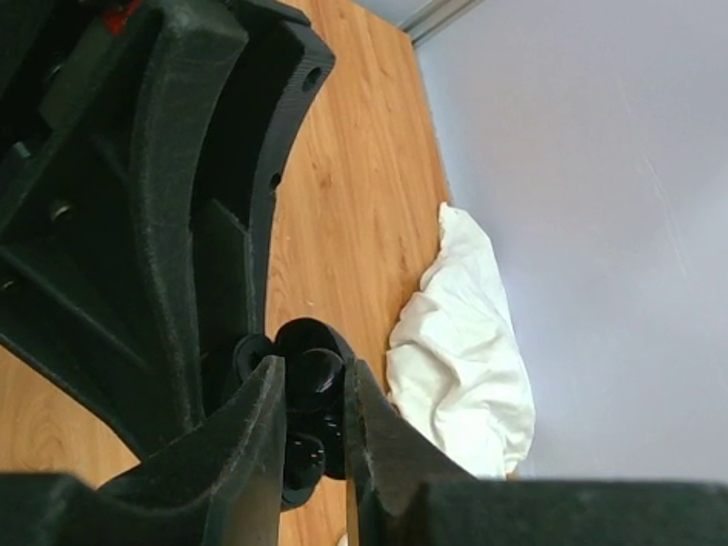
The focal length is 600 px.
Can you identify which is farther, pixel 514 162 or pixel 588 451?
pixel 514 162

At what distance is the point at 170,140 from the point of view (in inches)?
4.88

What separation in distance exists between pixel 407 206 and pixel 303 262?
0.213 m

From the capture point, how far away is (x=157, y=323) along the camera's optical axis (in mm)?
142

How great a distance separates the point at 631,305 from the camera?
0.682 metres

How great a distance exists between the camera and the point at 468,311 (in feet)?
2.145

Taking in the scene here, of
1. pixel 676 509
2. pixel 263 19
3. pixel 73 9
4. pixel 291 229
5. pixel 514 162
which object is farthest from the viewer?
pixel 514 162

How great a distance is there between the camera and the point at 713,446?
615 millimetres

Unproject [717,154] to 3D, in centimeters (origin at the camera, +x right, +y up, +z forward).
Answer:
(36.8, 12.3, 63.7)

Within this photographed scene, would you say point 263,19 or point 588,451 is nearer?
point 263,19

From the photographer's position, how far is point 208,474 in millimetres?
77

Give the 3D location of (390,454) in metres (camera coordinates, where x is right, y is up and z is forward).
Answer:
(0.004, -0.026, 0.086)

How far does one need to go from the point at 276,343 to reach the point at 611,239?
62.5cm

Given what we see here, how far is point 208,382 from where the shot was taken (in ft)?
0.515

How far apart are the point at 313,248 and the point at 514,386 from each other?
0.258 m

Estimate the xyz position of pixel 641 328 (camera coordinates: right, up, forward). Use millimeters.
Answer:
(308, -62, 674)

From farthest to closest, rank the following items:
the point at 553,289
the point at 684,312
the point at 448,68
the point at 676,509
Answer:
the point at 448,68, the point at 553,289, the point at 684,312, the point at 676,509

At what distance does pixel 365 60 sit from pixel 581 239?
35.1 centimetres

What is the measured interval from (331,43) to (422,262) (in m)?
0.286

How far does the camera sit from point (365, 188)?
0.684 meters

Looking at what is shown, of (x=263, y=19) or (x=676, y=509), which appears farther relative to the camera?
(x=263, y=19)

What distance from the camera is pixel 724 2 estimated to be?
646mm

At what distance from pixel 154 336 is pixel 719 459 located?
646 millimetres
